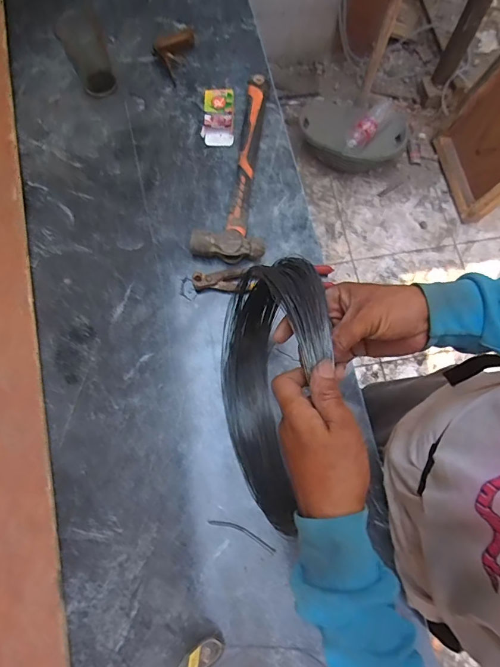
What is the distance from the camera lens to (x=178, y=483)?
23.01 inches

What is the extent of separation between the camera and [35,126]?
2.465 feet

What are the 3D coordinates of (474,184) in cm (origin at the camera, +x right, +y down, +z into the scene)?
(82.1, -54.3, 151.3)

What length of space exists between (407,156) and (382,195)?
18.2 cm

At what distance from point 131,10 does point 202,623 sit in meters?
1.06

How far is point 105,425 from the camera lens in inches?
23.91

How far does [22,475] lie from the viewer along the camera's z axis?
577mm

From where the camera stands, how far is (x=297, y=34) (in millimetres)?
1630

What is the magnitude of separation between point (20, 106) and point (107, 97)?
158 millimetres

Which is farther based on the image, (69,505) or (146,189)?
(146,189)

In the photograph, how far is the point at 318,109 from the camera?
1609mm

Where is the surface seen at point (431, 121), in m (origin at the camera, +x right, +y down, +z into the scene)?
(0.733, -0.853, 1.668)

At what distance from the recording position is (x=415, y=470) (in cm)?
45.8

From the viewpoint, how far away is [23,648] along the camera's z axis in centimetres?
52.2

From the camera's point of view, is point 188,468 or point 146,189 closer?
point 188,468

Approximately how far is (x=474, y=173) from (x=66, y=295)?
1.49 m

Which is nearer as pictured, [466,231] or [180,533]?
[180,533]

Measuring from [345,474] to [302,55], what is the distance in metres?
1.90

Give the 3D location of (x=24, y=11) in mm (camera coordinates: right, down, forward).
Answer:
(-451, -644, 827)

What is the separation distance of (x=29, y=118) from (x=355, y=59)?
1.47 m

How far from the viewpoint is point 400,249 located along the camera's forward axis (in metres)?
1.53

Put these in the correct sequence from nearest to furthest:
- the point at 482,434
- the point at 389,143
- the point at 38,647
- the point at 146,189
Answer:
the point at 482,434 < the point at 38,647 < the point at 146,189 < the point at 389,143

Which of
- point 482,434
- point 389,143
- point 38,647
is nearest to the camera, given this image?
point 482,434
